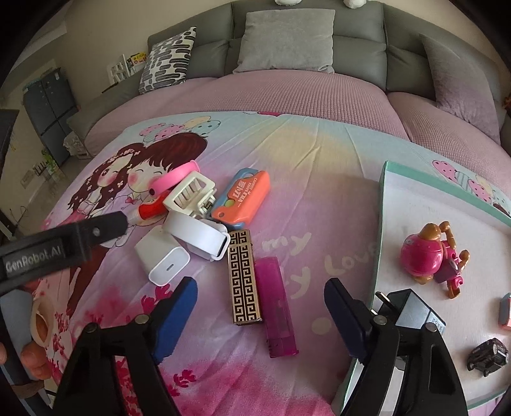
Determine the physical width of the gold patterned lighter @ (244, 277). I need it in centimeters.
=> 2.0 centimeters
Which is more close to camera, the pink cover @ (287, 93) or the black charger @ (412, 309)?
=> the black charger
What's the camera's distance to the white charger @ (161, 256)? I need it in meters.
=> 0.150 meters
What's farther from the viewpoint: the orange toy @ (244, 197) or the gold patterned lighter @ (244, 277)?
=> the orange toy
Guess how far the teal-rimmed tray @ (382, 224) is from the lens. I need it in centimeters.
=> 13.3 centimeters
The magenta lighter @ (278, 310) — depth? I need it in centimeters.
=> 13.2 centimeters
